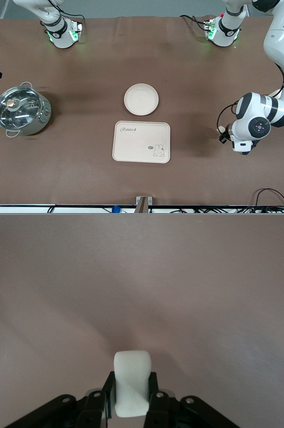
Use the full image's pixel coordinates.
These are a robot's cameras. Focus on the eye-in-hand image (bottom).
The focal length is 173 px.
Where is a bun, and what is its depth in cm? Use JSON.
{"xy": [132, 382], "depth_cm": 14.3}
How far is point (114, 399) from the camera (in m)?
0.142
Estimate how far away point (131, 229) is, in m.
0.195
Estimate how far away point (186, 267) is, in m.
0.192
